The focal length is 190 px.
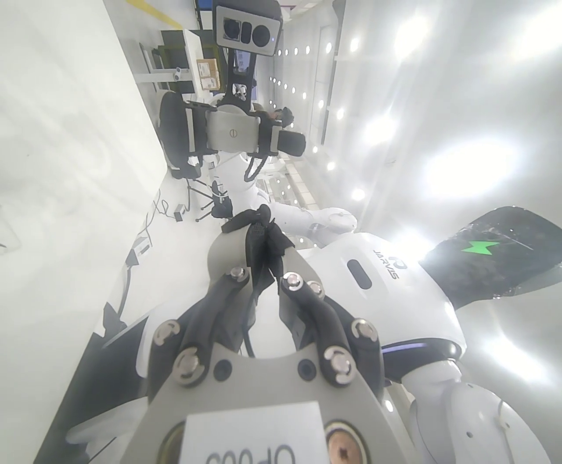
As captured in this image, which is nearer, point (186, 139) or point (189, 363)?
point (189, 363)

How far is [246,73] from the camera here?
0.246m

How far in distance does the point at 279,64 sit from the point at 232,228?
7.137m

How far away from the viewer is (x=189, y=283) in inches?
105.28

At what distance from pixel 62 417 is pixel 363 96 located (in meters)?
5.573

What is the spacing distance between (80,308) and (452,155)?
4.185m

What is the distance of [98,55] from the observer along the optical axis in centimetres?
41.2

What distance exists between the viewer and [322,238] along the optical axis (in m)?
0.585

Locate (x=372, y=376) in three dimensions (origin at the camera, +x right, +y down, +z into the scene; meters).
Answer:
(0.032, 0.045, 0.061)

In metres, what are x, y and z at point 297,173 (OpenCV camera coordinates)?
(0.877, -1.817, 6.207)

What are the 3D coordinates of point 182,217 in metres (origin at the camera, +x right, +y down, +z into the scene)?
(-1.221, -0.178, 2.713)

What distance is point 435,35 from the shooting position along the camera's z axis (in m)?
2.885

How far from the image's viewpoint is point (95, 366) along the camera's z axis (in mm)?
534

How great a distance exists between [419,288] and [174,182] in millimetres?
2835

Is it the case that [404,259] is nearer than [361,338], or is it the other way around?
[361,338]

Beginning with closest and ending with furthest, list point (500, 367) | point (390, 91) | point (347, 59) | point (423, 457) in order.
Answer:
point (423, 457)
point (500, 367)
point (390, 91)
point (347, 59)

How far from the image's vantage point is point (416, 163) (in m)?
3.423

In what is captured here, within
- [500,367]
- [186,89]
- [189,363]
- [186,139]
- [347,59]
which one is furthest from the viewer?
[347,59]

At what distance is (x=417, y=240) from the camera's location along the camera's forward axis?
363.6 cm

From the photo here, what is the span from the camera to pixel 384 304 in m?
0.338

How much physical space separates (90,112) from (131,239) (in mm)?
257

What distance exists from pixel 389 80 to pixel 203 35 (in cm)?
331.7

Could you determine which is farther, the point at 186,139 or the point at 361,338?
the point at 186,139
